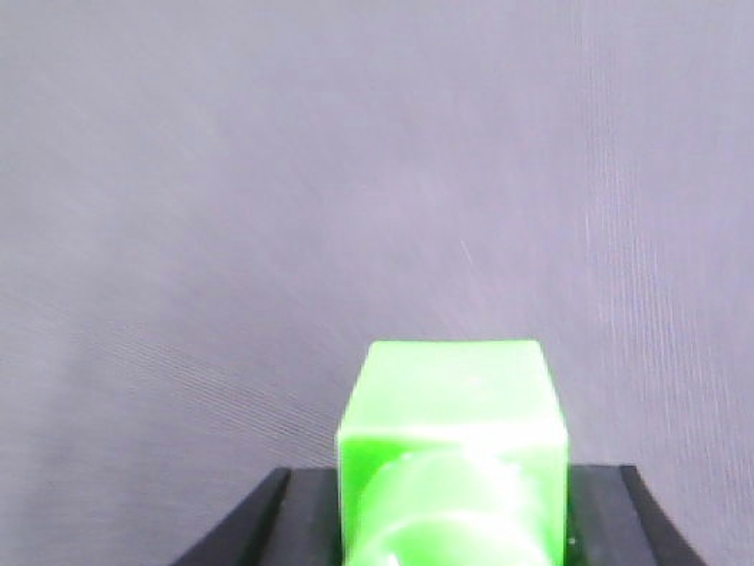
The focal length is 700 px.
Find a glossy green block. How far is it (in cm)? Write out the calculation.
Position in the image: (453, 433)
Edges: (342, 513), (566, 515)
Span in the image = sqrt((566 - 342)**2 + (515 - 513)**2) = 224 px
True span ~ 3.0 cm
Distance from the camera = focal length * true span / span in the image = 700 * 3.0 / 224 = 9.4 cm
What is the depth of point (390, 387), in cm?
10.9
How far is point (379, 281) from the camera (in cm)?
30.7
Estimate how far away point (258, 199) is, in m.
0.327
